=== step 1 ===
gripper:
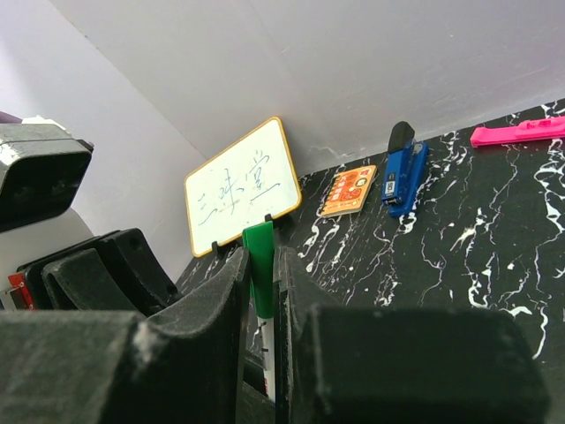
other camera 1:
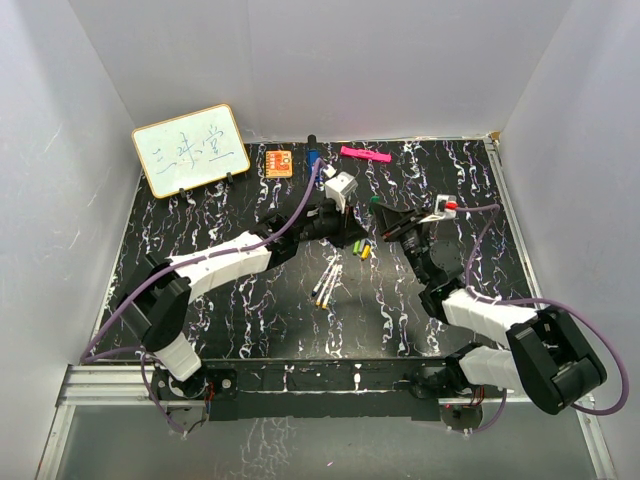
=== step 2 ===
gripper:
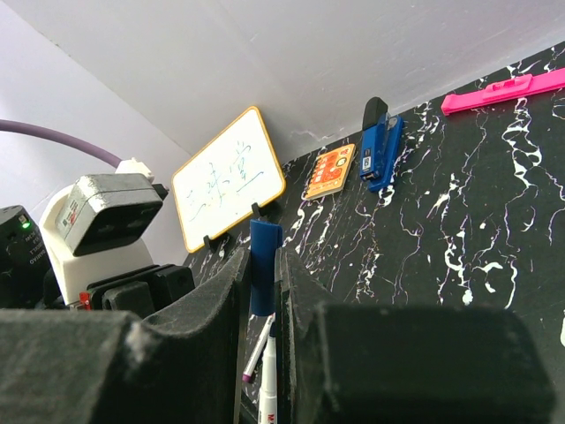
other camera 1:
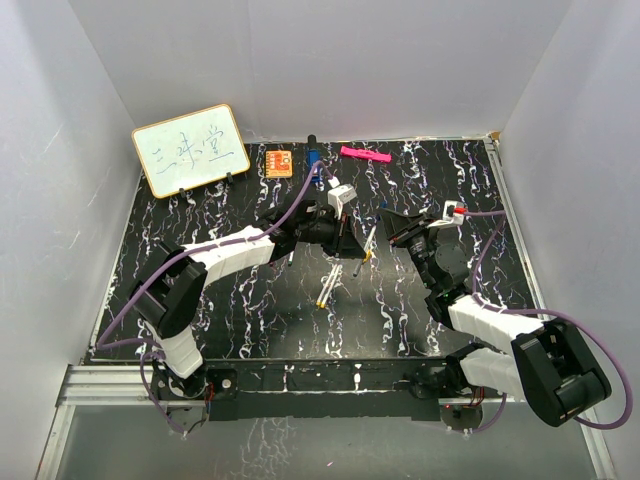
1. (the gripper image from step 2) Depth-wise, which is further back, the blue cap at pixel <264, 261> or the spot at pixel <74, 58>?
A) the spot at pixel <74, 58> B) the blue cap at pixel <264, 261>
A
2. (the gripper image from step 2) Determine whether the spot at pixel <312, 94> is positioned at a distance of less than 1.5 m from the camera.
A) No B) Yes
B
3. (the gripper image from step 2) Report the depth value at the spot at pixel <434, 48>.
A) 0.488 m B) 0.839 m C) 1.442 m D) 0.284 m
A
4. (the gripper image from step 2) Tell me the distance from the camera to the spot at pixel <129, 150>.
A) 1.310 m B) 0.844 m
B
